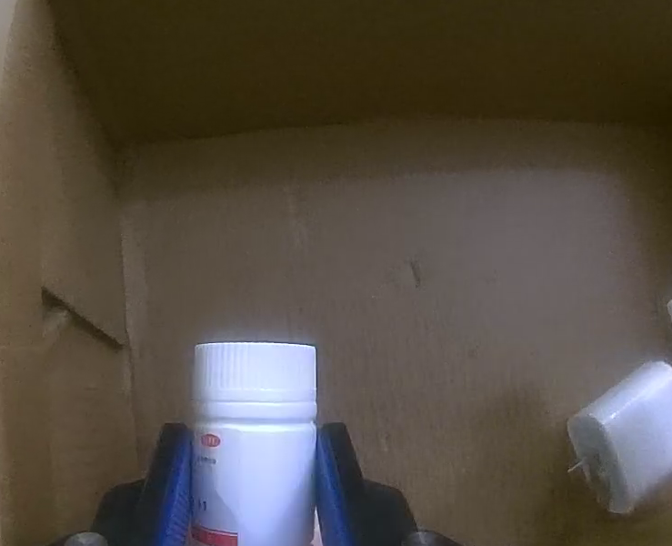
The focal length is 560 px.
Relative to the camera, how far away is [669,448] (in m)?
0.17

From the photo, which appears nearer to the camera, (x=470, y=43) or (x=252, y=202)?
(x=470, y=43)

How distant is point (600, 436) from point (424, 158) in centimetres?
12.5

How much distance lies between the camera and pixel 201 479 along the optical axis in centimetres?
10.4

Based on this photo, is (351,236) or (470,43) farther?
(351,236)

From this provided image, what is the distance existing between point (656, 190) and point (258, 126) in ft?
0.61

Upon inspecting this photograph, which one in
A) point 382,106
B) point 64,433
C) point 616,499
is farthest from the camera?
point 382,106

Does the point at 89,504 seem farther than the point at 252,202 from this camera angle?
No

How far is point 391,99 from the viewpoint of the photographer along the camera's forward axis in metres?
0.21

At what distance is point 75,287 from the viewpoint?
5.27 inches

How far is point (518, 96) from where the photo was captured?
0.21 metres

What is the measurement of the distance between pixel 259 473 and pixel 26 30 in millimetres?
110

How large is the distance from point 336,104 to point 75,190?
0.10 meters

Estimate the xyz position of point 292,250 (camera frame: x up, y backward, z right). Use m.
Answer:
(0.008, -0.203, -0.016)

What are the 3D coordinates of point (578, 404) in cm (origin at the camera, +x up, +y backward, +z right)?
(-4.9, -19.8, 9.5)

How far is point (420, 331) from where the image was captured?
0.20 meters

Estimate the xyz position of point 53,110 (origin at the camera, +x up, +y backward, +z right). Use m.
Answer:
(0.042, -0.125, -0.070)

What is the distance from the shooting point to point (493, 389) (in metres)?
0.20

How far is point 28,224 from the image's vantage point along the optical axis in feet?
0.34

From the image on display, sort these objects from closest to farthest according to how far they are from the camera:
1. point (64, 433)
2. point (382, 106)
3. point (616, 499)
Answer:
point (64, 433) → point (616, 499) → point (382, 106)

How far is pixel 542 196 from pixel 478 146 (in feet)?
0.11

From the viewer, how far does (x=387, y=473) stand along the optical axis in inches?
7.14

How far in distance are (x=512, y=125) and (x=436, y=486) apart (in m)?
0.15
